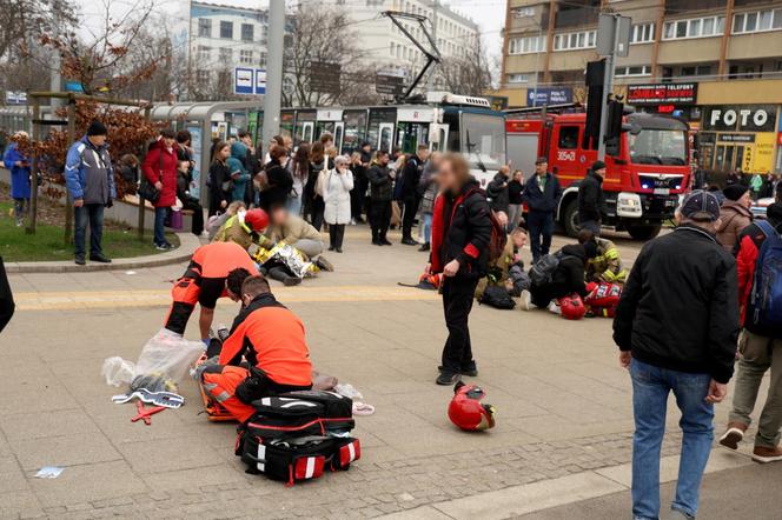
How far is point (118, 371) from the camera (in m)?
6.301
